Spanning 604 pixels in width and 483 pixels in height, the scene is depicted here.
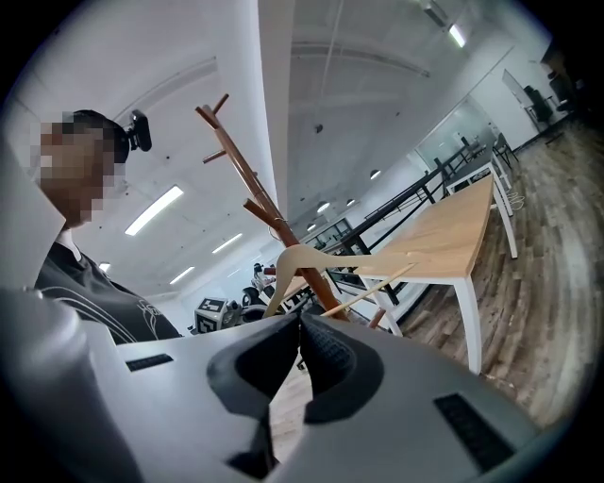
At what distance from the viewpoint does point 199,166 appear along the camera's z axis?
7.296ft

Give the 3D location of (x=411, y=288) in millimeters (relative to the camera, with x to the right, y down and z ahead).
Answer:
(1193, 493, 1285)

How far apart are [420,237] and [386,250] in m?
0.304

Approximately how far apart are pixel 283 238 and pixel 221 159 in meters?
3.109

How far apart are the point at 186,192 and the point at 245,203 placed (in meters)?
3.454

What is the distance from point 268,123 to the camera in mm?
991

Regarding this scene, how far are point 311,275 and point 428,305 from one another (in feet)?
4.919

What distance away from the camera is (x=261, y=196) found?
308 millimetres

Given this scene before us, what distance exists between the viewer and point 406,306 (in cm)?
113.5

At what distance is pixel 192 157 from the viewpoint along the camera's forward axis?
6.463 feet

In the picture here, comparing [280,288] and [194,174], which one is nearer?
[280,288]

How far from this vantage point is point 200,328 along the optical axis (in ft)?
0.825

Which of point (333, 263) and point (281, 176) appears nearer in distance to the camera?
point (333, 263)

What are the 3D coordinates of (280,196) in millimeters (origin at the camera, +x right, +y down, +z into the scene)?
(-374, -819, 2453)

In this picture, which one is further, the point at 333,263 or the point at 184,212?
the point at 184,212

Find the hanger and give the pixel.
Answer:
(305, 259)

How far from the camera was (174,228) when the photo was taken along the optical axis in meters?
3.064

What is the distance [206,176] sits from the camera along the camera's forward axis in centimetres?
252.2
